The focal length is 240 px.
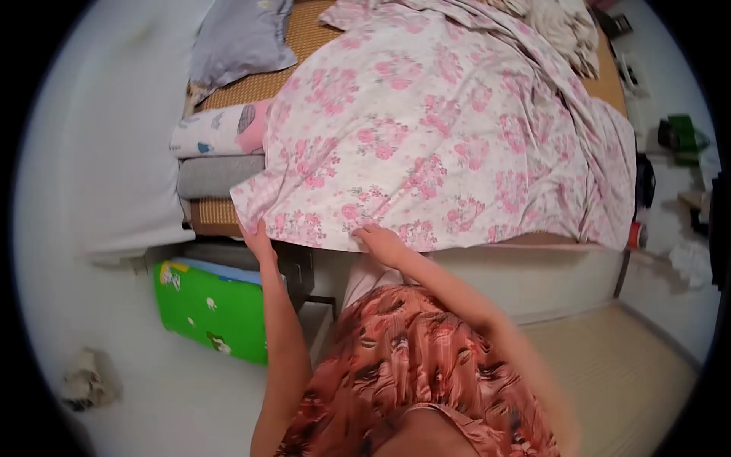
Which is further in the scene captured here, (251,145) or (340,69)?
(251,145)

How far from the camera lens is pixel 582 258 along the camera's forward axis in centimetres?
114.5

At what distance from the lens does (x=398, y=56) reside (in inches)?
19.57

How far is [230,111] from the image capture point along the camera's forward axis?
1.791 ft

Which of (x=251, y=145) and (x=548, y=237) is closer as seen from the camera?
(x=251, y=145)

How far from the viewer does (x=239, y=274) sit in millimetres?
649

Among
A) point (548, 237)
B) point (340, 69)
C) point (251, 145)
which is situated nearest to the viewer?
point (340, 69)

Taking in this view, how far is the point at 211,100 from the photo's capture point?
63.3 centimetres

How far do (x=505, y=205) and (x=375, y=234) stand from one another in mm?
481

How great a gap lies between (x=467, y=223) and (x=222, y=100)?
3.208ft

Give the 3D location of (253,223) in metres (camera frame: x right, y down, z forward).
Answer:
(-0.282, -0.018, 0.506)

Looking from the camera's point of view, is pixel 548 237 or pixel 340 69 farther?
pixel 548 237

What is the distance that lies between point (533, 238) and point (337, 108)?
0.771 metres

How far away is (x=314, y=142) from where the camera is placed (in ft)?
1.778

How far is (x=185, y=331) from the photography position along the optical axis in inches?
23.71

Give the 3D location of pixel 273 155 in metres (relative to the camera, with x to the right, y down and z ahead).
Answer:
(-0.223, -0.171, 0.480)

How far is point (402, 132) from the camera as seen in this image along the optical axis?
22.56 inches

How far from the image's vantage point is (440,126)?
22.39 inches

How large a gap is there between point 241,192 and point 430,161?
19.66 inches

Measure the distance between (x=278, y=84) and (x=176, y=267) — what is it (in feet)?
2.408

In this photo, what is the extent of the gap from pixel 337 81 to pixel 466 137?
1.332ft

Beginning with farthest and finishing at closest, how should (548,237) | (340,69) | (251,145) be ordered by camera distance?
(548,237) > (251,145) > (340,69)

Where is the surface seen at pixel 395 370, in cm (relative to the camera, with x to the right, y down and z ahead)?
(2.8, 16.9, 24.6)
